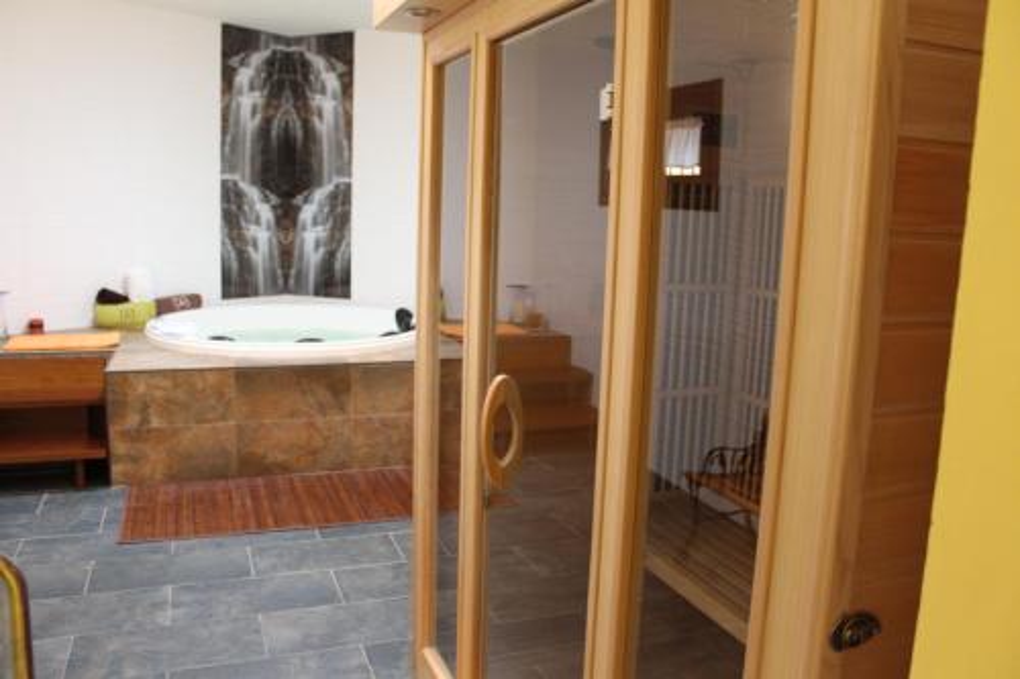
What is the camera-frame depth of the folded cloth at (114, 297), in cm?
543.0
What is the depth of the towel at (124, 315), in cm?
536.7
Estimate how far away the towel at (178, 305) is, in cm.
573.0
